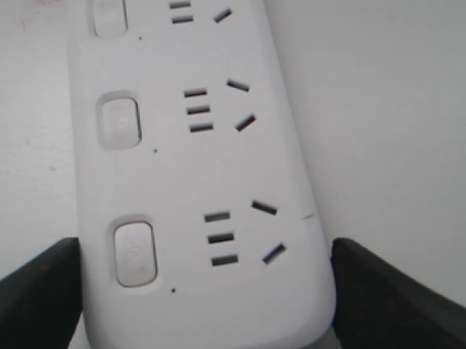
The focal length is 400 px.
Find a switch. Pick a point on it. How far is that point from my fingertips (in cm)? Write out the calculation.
Where the fingertips would meet: at (210, 283), depth ≈ 12.0 cm
Switch: at (133, 237), depth ≈ 11.1 cm
Forward = object depth - fingertip depth = 11.1 - 12.0 = -0.9 cm
Right of the fingertips ≈ -2.1 cm
Down from the fingertips ≈ -1.5 cm
Total distance = √(forward² + right² + down²) = √((-0.9)² + (-2.1)² + (-1.5)²) = 2.7 cm
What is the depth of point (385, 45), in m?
0.165
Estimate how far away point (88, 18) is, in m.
0.133
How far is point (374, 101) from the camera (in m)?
0.158
